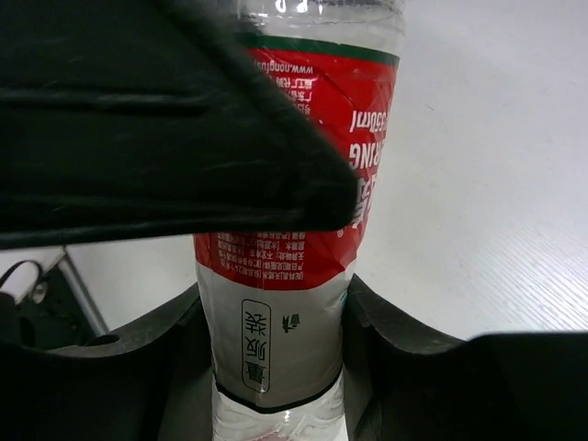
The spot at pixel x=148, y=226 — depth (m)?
0.064 meters
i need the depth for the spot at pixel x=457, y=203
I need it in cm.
32.5 centimeters
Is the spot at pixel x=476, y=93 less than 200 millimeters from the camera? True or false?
False
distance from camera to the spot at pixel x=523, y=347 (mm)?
33 millimeters
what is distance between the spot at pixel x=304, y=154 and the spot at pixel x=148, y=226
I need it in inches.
1.2 inches
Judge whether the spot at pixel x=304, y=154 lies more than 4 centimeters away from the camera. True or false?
True
